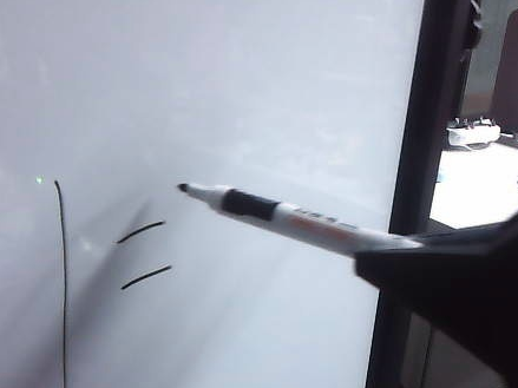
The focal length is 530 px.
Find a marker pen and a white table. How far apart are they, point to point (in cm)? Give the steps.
Marker pen: at (300, 223), depth ≈ 24.5 cm
White table: at (512, 177), depth ≈ 124.4 cm
Offset across the image ≈ 50.6 cm
Depth offset = 124.4 - 24.5 = 99.9 cm
Straight-line distance = √(offset across the image² + depth offset²) = √(50.6² + 99.9²) = 112.0 cm
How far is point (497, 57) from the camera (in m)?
1.526
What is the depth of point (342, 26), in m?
0.337
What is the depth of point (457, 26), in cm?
39.0
